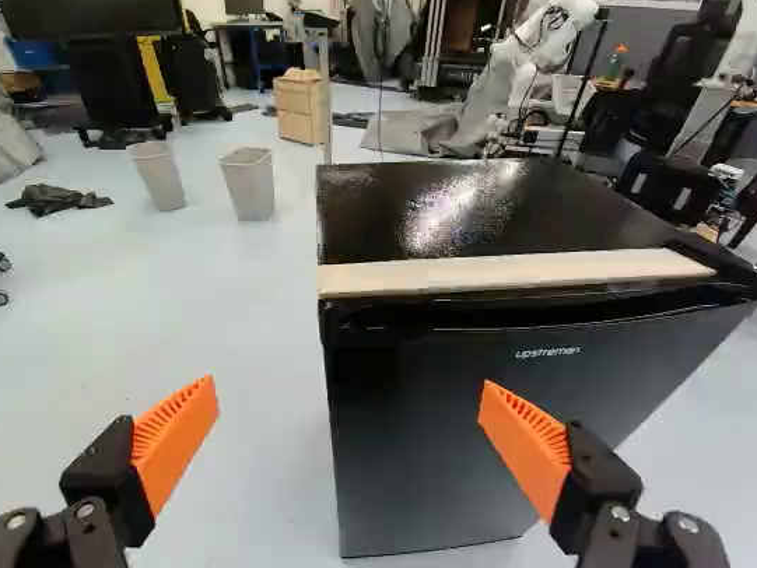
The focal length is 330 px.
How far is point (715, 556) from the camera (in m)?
0.09
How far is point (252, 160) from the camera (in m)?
2.05
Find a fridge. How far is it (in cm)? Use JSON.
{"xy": [451, 426], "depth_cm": 44.1}
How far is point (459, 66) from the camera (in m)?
4.96
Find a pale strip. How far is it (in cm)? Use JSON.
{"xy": [521, 270], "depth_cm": 35.5}
